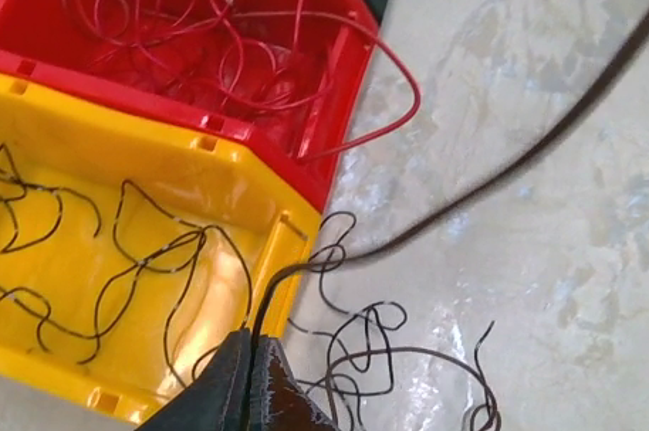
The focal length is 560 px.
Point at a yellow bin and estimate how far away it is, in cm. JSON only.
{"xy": [50, 238], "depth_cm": 30.0}
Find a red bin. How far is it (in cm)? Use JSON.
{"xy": [27, 33], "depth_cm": 27.3}
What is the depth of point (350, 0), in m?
0.29
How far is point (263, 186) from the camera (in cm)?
25.0
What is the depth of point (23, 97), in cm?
24.0
